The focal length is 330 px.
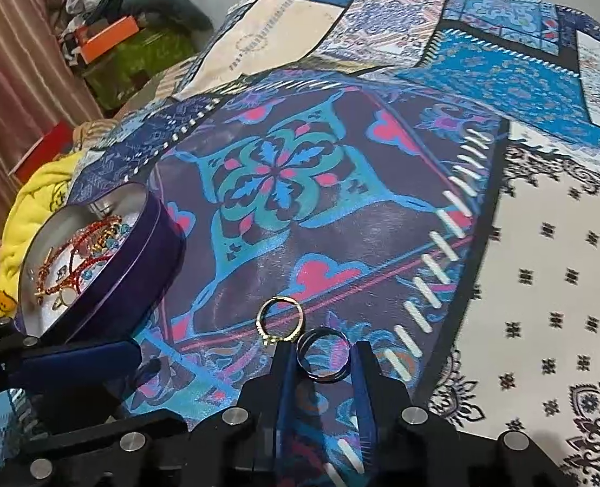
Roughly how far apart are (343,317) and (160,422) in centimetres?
7.8

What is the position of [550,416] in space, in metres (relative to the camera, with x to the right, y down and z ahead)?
(0.092, 0.062, 0.085)

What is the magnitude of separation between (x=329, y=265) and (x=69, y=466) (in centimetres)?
11.9

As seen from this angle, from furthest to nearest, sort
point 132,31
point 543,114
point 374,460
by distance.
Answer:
1. point 132,31
2. point 543,114
3. point 374,460

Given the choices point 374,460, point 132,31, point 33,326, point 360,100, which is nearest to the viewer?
point 374,460

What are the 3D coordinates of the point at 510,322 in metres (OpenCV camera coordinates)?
(0.081, 0.029, 0.107)

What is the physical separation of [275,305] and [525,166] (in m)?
0.14

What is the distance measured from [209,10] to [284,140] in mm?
1658

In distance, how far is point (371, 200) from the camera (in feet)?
0.47

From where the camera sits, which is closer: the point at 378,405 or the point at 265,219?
the point at 378,405

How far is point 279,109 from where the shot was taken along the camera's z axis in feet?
0.66

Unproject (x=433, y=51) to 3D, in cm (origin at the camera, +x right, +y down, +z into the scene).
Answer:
(17.9, -27.2, 38.3)

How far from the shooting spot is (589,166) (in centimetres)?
12.6

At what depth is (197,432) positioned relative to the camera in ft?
0.23

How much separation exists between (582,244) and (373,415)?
116 mm

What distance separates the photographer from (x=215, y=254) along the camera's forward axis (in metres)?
0.16

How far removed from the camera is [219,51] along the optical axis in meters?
0.47

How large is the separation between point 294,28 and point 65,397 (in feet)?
1.87

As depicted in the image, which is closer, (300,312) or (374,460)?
(374,460)

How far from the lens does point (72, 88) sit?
1.33 meters

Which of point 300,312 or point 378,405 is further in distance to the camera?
point 300,312

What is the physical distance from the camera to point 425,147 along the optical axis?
0.503 ft

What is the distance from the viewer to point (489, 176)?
0.13m
